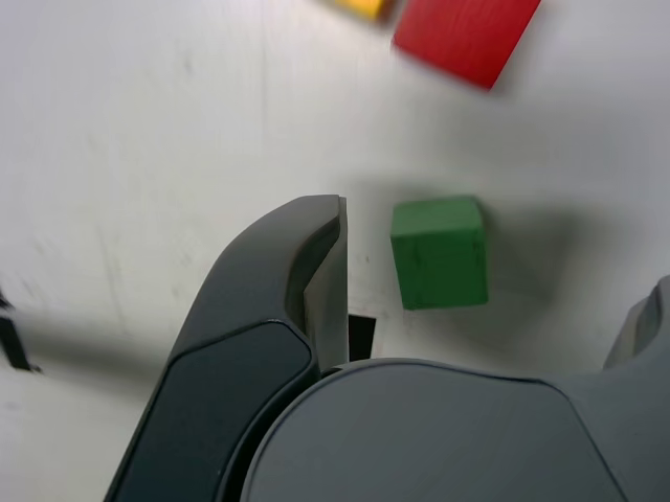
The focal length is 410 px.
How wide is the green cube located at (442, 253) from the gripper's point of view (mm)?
roughly 37mm
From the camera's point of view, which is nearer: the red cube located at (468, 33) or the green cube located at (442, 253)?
The red cube.
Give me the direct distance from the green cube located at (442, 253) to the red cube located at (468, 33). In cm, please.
8.0cm or so.
